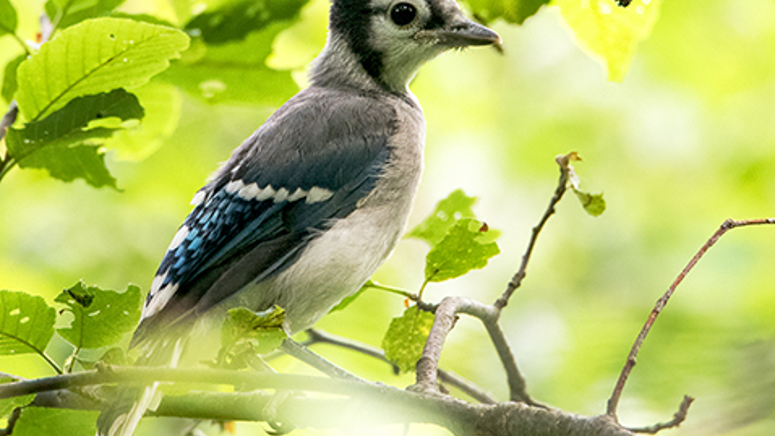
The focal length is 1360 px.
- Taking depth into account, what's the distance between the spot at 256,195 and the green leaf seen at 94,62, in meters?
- Roughly 0.145 meters in a straight line.
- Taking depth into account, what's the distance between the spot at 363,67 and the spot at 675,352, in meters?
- Roughly 0.193 meters in a straight line.
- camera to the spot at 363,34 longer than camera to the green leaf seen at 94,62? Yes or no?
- Yes.
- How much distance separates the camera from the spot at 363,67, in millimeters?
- Maybe 633 millimeters.
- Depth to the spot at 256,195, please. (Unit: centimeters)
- It's 56.2 centimeters away.
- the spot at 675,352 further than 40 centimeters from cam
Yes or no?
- Yes.
